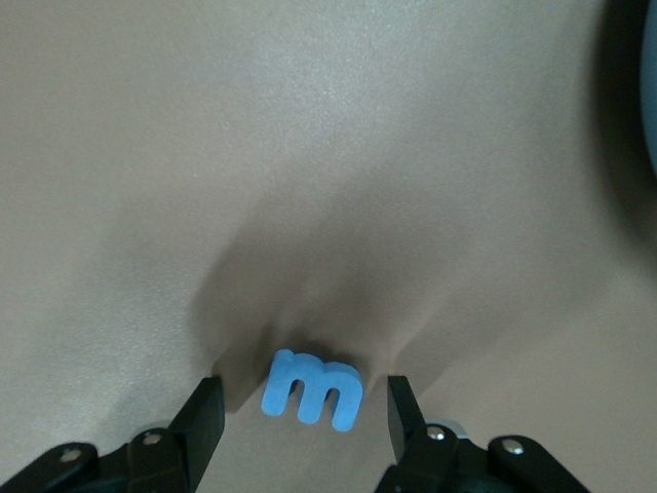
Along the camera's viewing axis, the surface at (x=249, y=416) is 0.157m out.
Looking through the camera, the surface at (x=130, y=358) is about 0.150m away.
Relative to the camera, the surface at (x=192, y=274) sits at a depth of 0.146m.
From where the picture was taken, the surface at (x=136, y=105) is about 0.135m away.
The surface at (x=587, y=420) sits 0.164m from the camera.
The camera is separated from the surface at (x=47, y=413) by 0.152m.
